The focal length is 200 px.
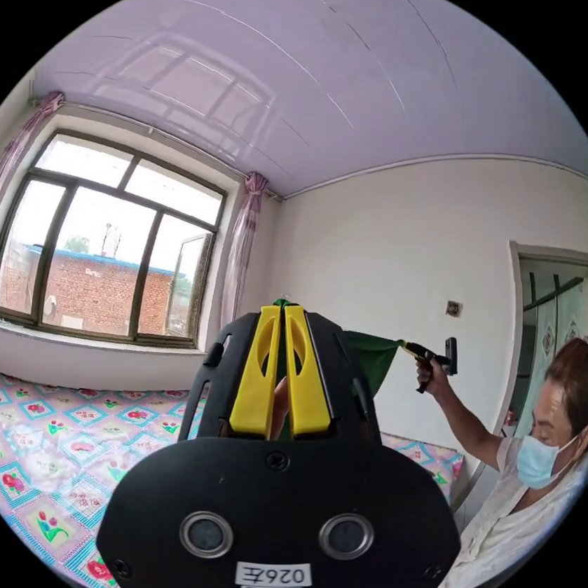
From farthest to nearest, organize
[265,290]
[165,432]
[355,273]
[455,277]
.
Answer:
[265,290]
[355,273]
[455,277]
[165,432]

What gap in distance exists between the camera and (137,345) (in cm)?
146.8

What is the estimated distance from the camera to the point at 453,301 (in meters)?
1.218

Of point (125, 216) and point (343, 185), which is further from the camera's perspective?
point (343, 185)

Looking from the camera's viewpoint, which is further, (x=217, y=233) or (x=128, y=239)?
(x=217, y=233)

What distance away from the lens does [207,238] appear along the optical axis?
2.153 meters

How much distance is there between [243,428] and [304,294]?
208.7 cm

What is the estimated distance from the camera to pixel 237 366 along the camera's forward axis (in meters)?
0.078

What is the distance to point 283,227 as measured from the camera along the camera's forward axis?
2.556 metres

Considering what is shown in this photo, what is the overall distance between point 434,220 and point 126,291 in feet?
9.337

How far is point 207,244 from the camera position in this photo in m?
2.147

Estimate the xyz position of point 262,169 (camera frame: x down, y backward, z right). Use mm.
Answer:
(-1490, -2100, -359)

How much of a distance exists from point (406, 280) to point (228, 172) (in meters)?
2.235

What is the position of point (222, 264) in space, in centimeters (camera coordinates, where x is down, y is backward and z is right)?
(-33.5, -210.2, -79.2)

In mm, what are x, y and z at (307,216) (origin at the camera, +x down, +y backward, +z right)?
(-938, -2313, 166)

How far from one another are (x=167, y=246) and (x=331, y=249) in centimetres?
173.6

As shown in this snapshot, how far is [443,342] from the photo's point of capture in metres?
1.214

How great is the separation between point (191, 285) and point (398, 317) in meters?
2.118

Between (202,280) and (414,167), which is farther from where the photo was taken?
(202,280)

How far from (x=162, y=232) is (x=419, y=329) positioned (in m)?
2.569

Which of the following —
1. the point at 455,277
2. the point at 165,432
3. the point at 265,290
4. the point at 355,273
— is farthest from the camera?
the point at 265,290

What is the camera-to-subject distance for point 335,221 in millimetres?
2049

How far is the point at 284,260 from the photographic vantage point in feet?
7.956
